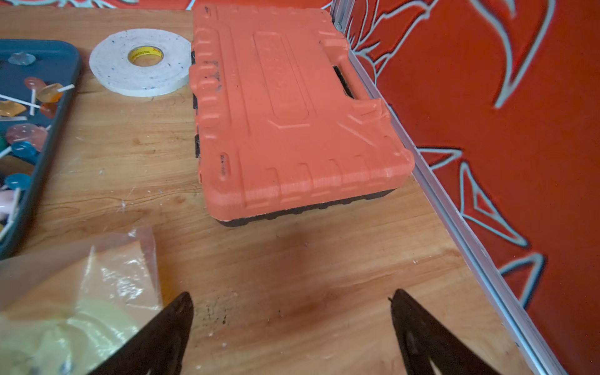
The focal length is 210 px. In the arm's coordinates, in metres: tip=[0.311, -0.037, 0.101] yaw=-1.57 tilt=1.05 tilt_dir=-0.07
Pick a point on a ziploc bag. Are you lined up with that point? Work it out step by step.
Ziploc bag: pixel (80, 292)
Going straight down, the gripper lands at: (281, 314)
Error right in the picture ≈ -0.139 m
Error up in the picture ≈ 0.009 m
Picture right, in the arm's axes = (cos(yaw), sin(yaw)) = (cos(-1.57), sin(-1.57)) = (0.001, -1.000)
Picture up, in the arm's axes = (-sin(yaw), cos(yaw)) = (1.000, 0.001)
Move = error right × picture right + error up × picture up = -0.139 × (0.001, -1.000) + 0.009 × (1.000, 0.001) = (0.009, 0.139) m
Goal = tip + move = (0.311, -0.037) + (0.009, 0.139) = (0.320, 0.102) m
Length of the move = √(0.009² + 0.139²) = 0.139 m
Lined up (within 0.02 m)? 0.139 ≥ 0.02, so no
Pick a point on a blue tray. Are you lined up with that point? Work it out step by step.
Blue tray: pixel (57, 65)
Going straight down, the gripper lands at: (281, 314)
Error right in the picture ≈ -0.284 m
Error up in the picture ≈ 0.239 m
Picture right, in the arm's axes = (cos(yaw), sin(yaw)) = (cos(-1.57), sin(-1.57)) = (0.001, -1.000)
Picture up, in the arm's axes = (-sin(yaw), cos(yaw)) = (1.000, 0.001)
Move = error right × picture right + error up × picture up = -0.284 × (0.001, -1.000) + 0.239 × (1.000, 0.001) = (0.239, 0.284) m
Goal = tip + move = (0.311, -0.037) + (0.239, 0.284) = (0.550, 0.247) m
Length of the move = √(0.239² + 0.284²) = 0.371 m
Lined up (within 0.02 m)? 0.371 ≥ 0.02, so no
